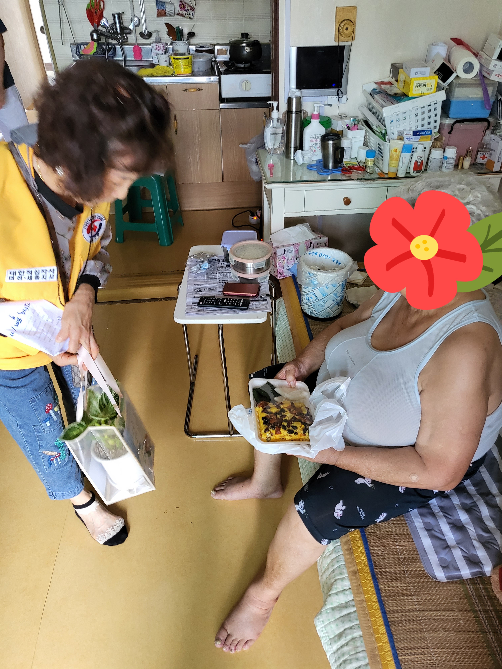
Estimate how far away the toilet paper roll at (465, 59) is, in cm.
187.3
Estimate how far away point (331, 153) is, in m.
1.924
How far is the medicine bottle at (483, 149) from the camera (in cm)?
196.4
